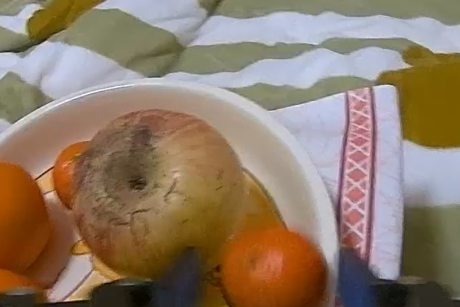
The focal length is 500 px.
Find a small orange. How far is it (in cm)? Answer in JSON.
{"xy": [272, 275], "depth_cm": 15.6}
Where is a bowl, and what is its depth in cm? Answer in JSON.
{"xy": [281, 171], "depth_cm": 22.4}
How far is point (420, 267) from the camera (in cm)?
35.6
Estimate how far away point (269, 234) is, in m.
0.165
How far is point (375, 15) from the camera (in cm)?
62.1
